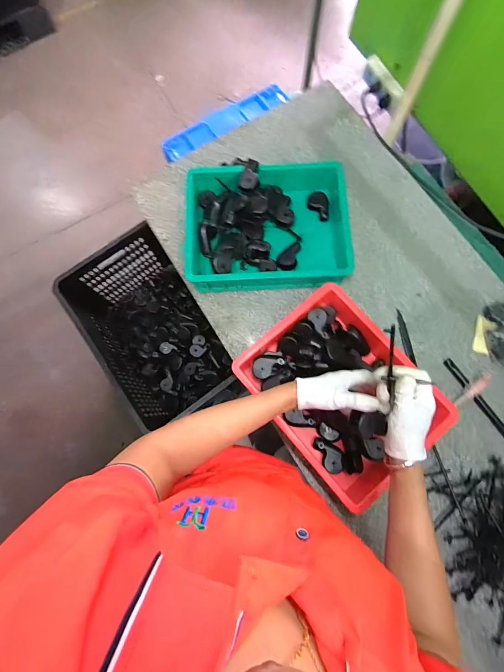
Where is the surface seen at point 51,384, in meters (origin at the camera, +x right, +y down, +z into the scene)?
(-0.911, 0.219, 1.497)

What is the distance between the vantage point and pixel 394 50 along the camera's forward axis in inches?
30.74

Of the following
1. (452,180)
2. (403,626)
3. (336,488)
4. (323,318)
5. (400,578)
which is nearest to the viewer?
(403,626)

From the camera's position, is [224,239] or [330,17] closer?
[224,239]

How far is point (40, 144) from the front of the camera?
5.505 ft

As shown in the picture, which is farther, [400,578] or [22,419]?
[22,419]

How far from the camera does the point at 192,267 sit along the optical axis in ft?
2.223

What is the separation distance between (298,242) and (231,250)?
15.0 centimetres

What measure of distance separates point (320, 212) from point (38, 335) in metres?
1.392

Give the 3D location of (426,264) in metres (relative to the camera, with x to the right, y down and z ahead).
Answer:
(0.390, -0.158, 0.736)

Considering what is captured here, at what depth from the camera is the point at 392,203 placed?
751 mm

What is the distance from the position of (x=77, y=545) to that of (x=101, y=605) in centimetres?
3.8

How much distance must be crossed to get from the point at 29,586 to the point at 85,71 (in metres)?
2.262

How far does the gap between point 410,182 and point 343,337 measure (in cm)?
40.2

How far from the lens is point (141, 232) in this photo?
989mm

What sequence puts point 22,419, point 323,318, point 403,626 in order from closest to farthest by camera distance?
point 403,626 < point 323,318 < point 22,419

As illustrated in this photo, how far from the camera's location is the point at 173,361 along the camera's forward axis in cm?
102.4

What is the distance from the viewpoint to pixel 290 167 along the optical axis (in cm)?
71.8

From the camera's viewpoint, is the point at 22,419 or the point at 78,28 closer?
the point at 22,419

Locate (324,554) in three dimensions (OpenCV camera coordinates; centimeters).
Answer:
(6.2, 18.5, 28.0)

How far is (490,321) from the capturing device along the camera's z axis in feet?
2.261

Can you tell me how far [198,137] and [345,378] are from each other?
0.946 meters

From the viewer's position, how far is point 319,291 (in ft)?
2.122
